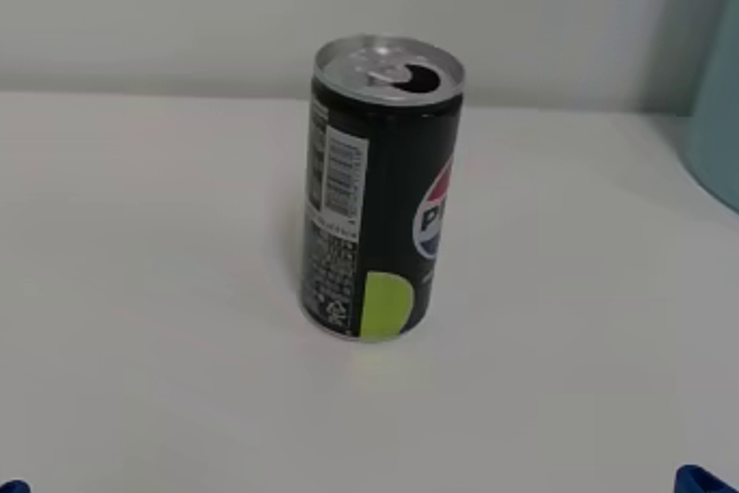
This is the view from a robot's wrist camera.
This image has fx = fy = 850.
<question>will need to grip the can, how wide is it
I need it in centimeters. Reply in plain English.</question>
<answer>Edge to edge, the can spans 5.0 cm.</answer>
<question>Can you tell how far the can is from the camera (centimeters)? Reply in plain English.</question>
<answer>The can is at a depth of 27.4 cm.</answer>
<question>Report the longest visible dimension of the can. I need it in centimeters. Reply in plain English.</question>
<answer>Measured end to end, the can is approximately 11.2 cm.</answer>
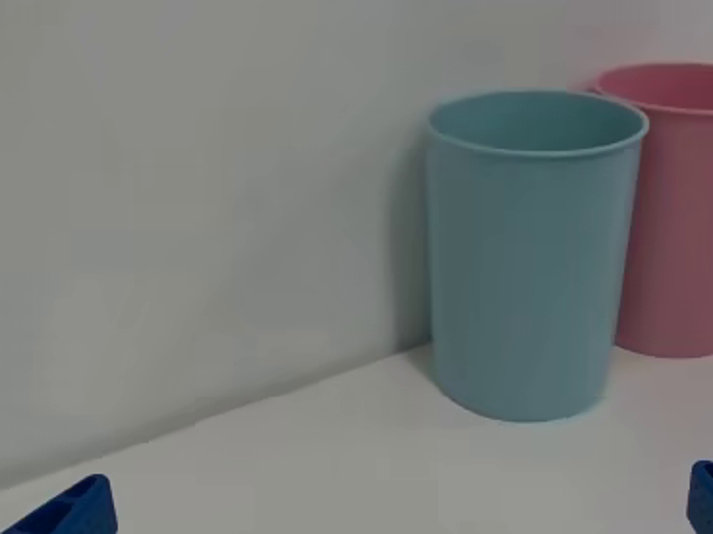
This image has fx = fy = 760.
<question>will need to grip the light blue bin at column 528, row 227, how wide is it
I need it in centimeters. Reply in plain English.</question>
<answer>Edge to edge, the light blue bin at column 528, row 227 spans 14.5 cm.</answer>
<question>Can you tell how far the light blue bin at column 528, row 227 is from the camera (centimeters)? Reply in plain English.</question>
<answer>The light blue bin at column 528, row 227 is at a depth of 52.5 cm.</answer>
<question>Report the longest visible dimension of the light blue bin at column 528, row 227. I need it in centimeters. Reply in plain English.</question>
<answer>Measured end to end, the light blue bin at column 528, row 227 is approximately 26.7 cm.</answer>
